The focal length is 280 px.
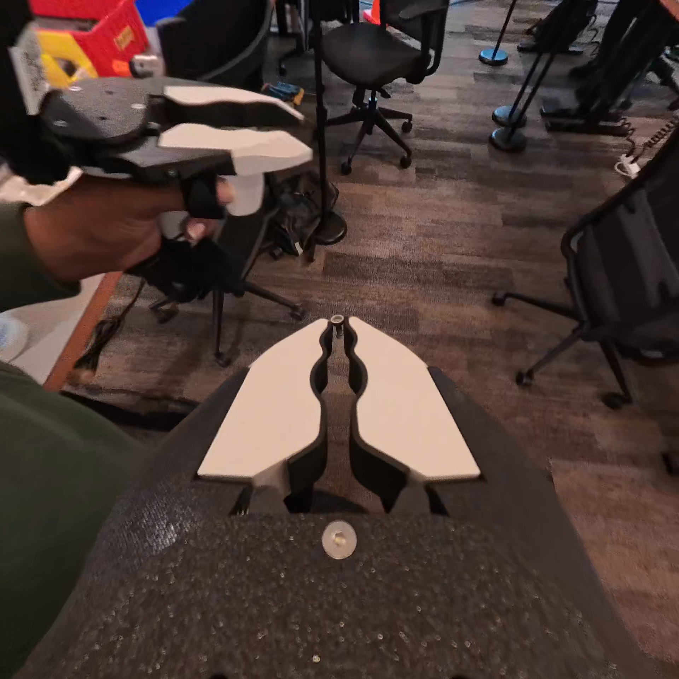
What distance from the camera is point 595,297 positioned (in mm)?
949

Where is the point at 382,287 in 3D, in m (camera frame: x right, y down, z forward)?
(0.218, -0.266, 1.455)

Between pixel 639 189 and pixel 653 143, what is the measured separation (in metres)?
1.521

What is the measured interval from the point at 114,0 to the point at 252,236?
71.6 centimetres

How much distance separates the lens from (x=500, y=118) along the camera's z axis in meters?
2.058

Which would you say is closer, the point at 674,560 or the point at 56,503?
the point at 56,503

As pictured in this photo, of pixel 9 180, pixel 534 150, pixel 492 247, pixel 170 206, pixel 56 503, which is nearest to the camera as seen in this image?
pixel 56 503

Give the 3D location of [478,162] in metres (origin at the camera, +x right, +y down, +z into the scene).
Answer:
(0.918, -1.171, 1.885)

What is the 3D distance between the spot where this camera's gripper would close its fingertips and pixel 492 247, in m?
1.740

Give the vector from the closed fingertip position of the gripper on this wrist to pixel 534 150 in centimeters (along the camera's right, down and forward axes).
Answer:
(133.7, -128.7, 180.8)

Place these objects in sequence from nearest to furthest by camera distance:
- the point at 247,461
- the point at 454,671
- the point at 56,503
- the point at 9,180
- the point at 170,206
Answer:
the point at 454,671 < the point at 247,461 < the point at 56,503 < the point at 170,206 < the point at 9,180

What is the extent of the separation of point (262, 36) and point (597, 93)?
2680 mm

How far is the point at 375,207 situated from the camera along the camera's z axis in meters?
1.690

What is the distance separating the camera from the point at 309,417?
0.254ft

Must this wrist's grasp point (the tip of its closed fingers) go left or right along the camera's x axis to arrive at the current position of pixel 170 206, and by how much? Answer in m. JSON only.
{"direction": "left", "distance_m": 0.118}

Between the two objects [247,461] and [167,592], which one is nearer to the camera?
[167,592]

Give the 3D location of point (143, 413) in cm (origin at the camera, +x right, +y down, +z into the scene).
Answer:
(-79.7, 29.9, 115.6)

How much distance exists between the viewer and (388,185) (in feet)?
5.828

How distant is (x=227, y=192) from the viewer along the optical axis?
0.194 metres

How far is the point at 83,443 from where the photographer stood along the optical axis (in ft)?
0.583

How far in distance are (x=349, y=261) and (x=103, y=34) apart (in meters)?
1.090

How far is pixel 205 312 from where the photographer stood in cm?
136.9

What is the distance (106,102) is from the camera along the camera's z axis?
0.567 feet

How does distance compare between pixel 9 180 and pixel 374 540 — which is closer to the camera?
pixel 374 540

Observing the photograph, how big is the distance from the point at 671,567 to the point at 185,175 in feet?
5.686

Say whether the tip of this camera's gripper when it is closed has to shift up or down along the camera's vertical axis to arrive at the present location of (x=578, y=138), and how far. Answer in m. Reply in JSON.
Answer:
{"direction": "up", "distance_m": 1.417}

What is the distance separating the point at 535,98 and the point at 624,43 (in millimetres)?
516
